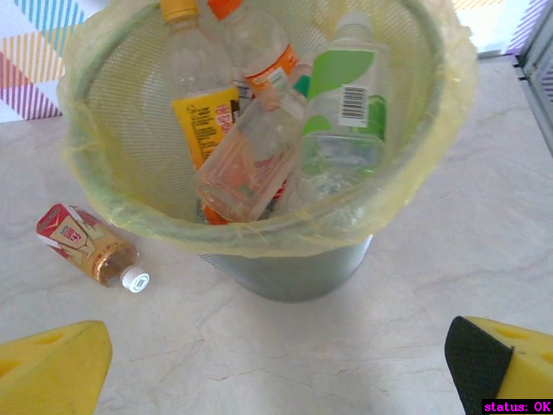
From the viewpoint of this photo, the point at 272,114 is 29.2 cm away.
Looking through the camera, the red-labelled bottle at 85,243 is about 45.0 cm away.
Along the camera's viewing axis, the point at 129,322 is 45.9 cm out.
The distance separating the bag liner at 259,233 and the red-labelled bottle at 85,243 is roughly 36.6 cm.
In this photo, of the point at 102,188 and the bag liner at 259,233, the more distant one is the point at 102,188.
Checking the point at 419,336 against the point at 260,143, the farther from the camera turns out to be the point at 419,336.
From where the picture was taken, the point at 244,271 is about 28.1 cm away.
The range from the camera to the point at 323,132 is 21.1 cm.
